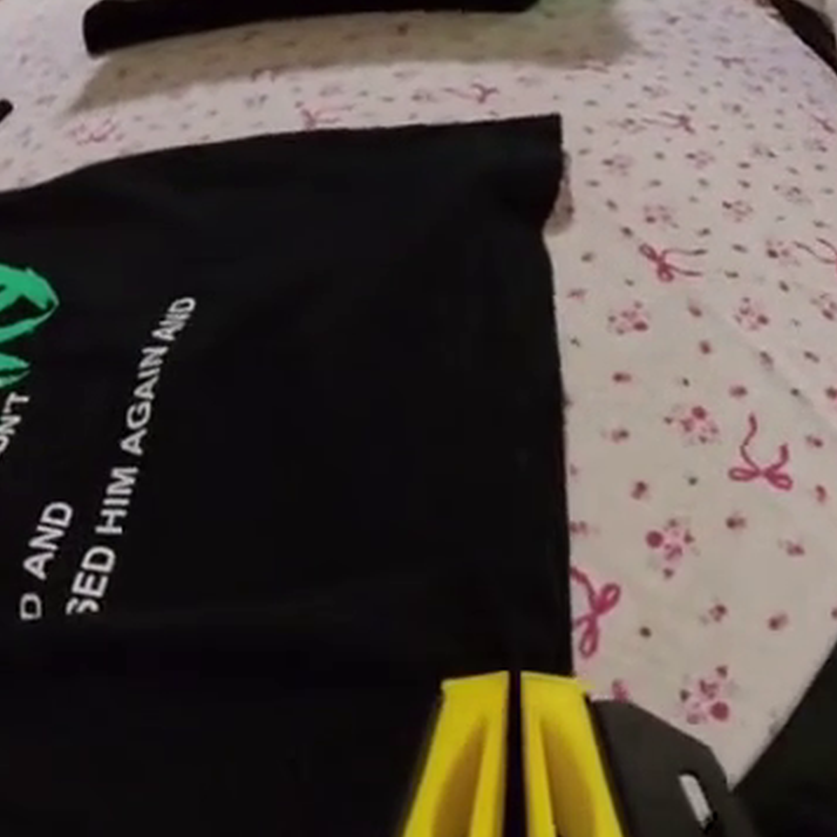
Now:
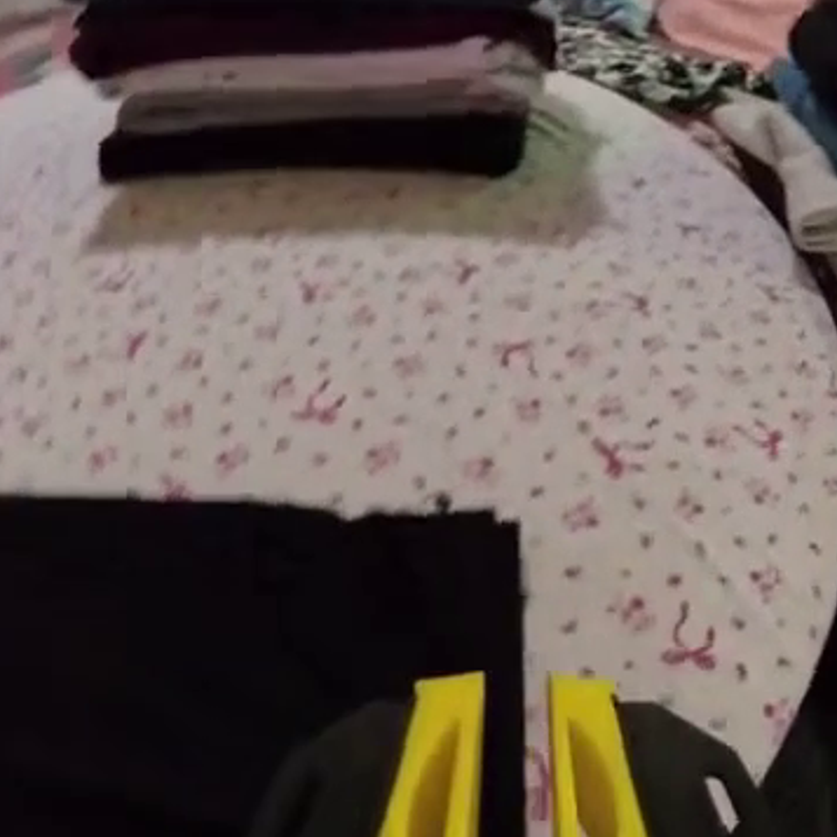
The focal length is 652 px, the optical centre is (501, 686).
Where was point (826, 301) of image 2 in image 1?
out of view
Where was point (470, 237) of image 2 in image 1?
[488, 63]
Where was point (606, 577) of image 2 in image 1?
[661, 385]
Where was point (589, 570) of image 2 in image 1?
[641, 376]
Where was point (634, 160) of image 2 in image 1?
[665, 1]
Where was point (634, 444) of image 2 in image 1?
[686, 250]
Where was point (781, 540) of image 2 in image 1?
out of view
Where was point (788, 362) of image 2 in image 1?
out of view
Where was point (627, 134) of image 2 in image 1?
out of view
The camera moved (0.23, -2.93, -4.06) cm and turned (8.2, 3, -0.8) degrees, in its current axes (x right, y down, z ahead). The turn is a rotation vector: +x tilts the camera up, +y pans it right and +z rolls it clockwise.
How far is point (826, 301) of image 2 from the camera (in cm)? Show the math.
Same point in image 1: out of view, so can't triangulate
Estimated depth ≈ 40.1 cm
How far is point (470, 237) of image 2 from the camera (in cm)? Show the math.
Same point in image 1: (488, 63)
Lens distortion: too large to triangulate
Estimated depth ≈ 37.6 cm
